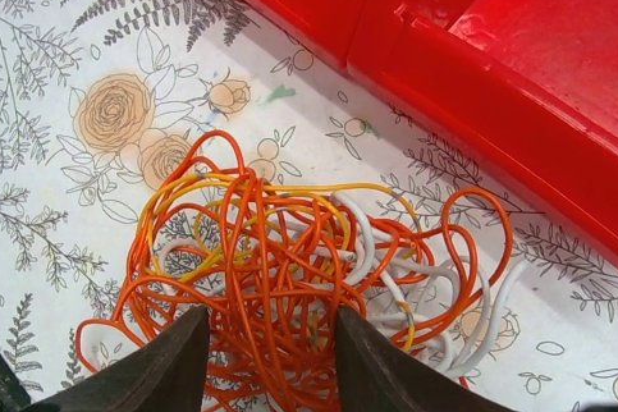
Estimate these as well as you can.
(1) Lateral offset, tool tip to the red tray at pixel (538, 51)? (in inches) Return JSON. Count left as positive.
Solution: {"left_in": -3.9}
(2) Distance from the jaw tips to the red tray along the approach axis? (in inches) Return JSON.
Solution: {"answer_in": 3.8}
